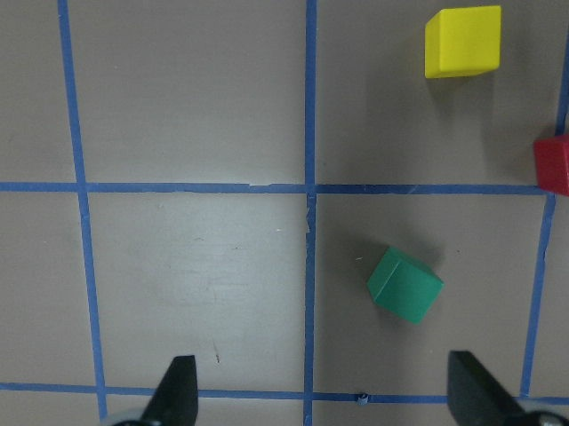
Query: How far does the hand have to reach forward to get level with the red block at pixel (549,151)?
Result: 232 millimetres in the pointing direction.
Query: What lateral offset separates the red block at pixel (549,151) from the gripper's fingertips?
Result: My estimate is 228 millimetres to the right.
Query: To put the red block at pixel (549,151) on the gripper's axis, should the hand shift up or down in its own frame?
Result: It's up in the gripper's frame.
